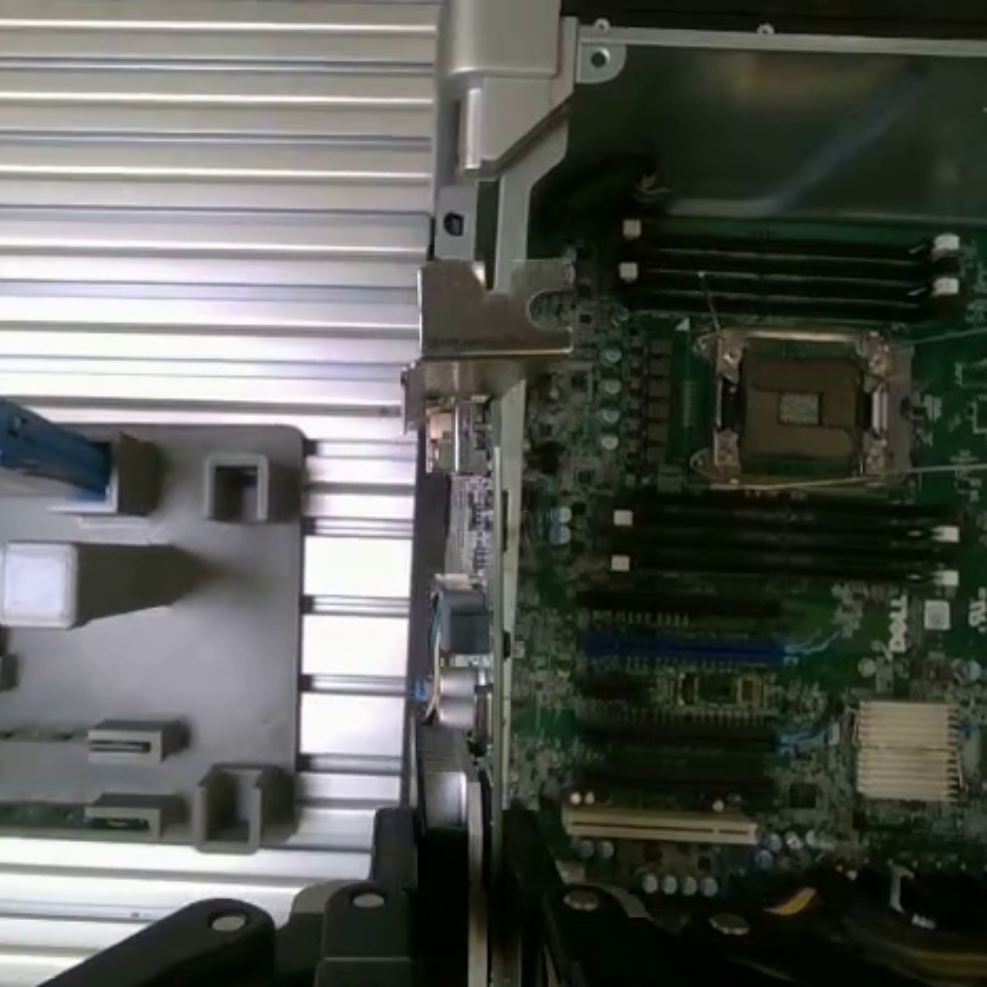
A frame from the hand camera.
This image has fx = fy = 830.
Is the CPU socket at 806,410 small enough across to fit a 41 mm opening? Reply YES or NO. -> NO.
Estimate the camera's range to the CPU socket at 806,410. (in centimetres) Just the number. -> 39.3
